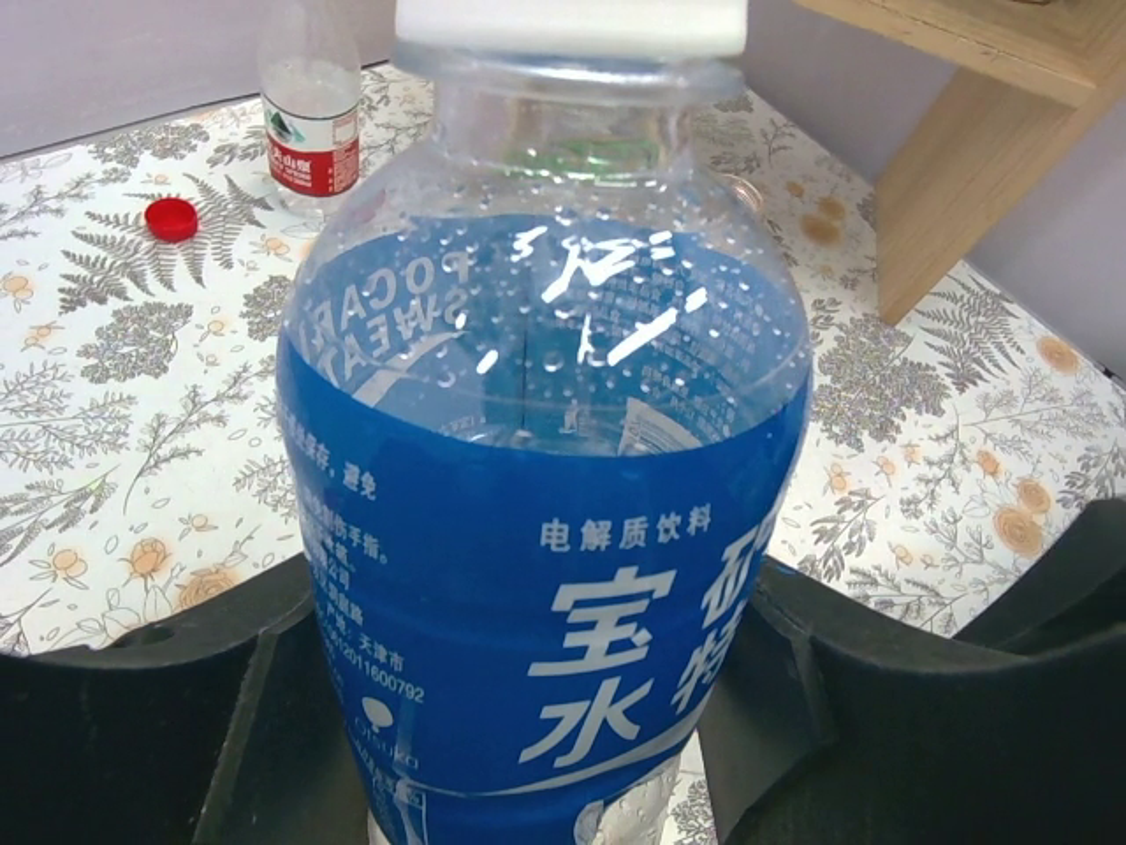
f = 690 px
**Question:** A helper must lay a rope straight from the camera to one object. Which requires the shortest rope, the red cap at pixel (171, 219) or the blue-labelled bottle at pixel (546, 405)?
**Answer:** the blue-labelled bottle

**Question:** Suppose a coordinate system puts the blue-labelled bottle at pixel (546, 405) at a lower x than the red cap at pixel (171, 219). Toward which image side, left or right, does x increase?
**Answer:** left

**Question:** In image coordinates where y increases downward, which object has the smaller y value: the red cap at pixel (171, 219) or the blue-labelled bottle at pixel (546, 405)?
**Answer:** the red cap

**Question:** If a sheet slid horizontally across the camera's lens and covered the red cap at pixel (171, 219) before the blue-labelled bottle at pixel (546, 405), which side did it come in from, right or left?
**Answer:** left

